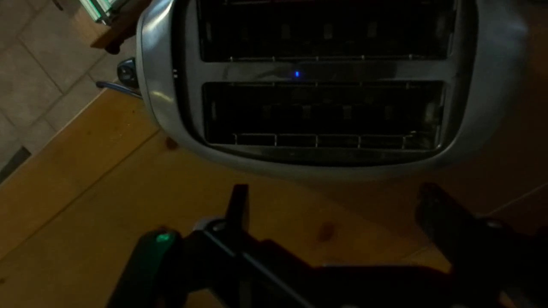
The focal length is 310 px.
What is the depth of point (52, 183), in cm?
43.7
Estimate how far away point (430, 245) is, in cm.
36.8
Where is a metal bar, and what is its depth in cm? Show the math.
Location: (321, 72)
Endpoints: (203, 72), (454, 71)
Size in the image = √((454 - 203)² + (72 - 71)²) = 251 px
Real size ≈ 14.1 cm
Depth = focal length × real size / size in the image = 310 × 14.1 / 251 = 17.4 cm
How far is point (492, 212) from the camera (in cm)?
34.8
